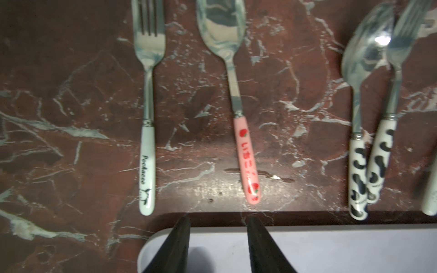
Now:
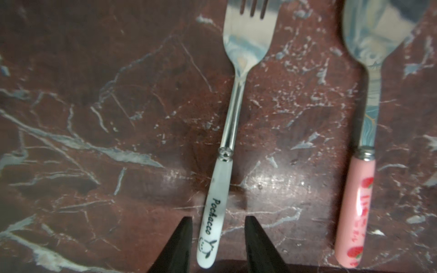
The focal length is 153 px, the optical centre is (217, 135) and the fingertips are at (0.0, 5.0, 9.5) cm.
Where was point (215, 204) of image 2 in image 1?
[144, 160]
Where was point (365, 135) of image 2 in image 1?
[235, 101]
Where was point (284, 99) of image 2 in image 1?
[181, 83]
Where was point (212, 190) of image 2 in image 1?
[142, 150]
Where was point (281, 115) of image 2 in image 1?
[182, 95]
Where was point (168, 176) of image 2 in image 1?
[113, 145]
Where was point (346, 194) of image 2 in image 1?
[237, 145]
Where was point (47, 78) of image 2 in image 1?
[22, 81]
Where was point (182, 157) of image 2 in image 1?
[120, 130]
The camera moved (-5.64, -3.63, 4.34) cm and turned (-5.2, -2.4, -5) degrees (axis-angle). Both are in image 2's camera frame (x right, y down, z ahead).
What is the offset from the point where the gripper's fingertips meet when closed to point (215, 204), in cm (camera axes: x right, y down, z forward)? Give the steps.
Same point in image 1: (144, 160)
Lens distortion: small
Without the rotation = (144, 160) rotated by (5.2, 2.4, 5) degrees = (151, 140)
Parallax in x = 151 − 215 = -64 px
Pixels from centre = 151 − 217 = -66 px
Depth = (focal length × move right − pixels from centre × move ahead) ÷ parallax = (153 × (-5.64) − (-66) × 4.34) ÷ (-64) = (-862.92 − (-286.44)) ÷ (-64) = -576.48 ÷ (-64) = 9.0 cm
Right of the camera ≈ -0.1 cm
Down from the camera ≈ 3.8 cm
From the fingertips = (right, down, depth) − fingertips = (-0.1, 3.8, 9.0) − (0.0, 5.0, 9.5) = (-0.1, -1.2, -0.5) cm
Between the fingers? maybe
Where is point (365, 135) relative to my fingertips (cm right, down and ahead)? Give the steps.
Same point in image 1: (235, 101)
Lens distortion: small
Without the rotation = (235, 101) rotated by (5.2, 2.4, 5) degrees = (246, 88)
Parallax in x = 246 − 365 = -119 px
Pixels from centre = 246 − 217 = 29 px
Depth = (focal length × move right − pixels from centre × move ahead) ÷ parallax = (153 × (-5.64) − 29 × 4.34) ÷ (-119) = (-862.92 − 125.86) ÷ (-119) = -988.78 ÷ (-119) = 8.3 cm
Right of the camera = (x − centre x) × depth ÷ focal length = (365 − 217) × 8.3 ÷ 153 = 8.0 cm
Down from the camera = (y − centre y) × depth ÷ focal length = (135 − 135) × 8.3 ÷ 153 = 0.0 cm
From the fingertips = (right, down, depth) − fingertips = (8.0, 0.0, 8.3) − (0.0, 5.0, 9.5) = (8.0, -5.0, -1.2) cm
Between the fingers? no
